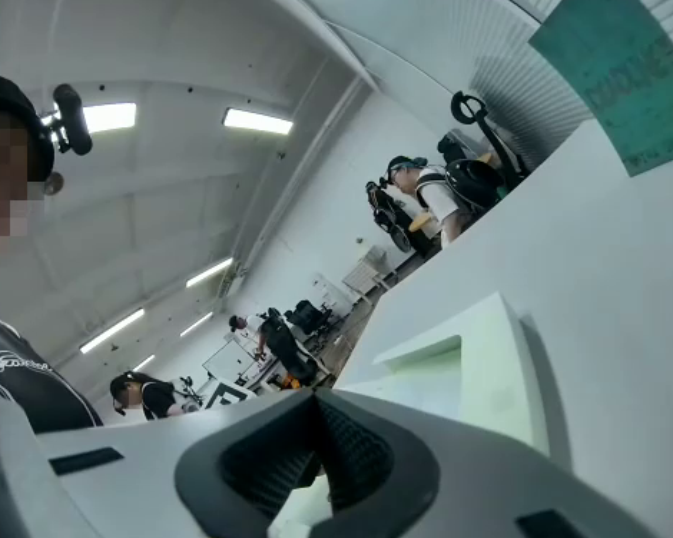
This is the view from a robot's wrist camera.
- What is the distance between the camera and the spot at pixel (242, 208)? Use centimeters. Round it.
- The spot at pixel (242, 208) has a depth from the camera of 487 cm.
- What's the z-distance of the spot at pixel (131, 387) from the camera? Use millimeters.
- The depth of the spot at pixel (131, 387) is 1018 mm.
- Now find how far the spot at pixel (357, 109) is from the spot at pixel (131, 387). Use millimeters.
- The estimated distance from the spot at pixel (357, 109) to the spot at pixel (131, 387) is 4895 mm.
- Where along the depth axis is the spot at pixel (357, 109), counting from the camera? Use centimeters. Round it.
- The spot at pixel (357, 109) is at a depth of 355 cm.
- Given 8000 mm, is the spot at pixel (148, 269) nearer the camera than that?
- Yes
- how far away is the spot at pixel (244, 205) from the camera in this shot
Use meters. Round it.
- The distance between the lens and the spot at pixel (244, 205) is 4.82 m.
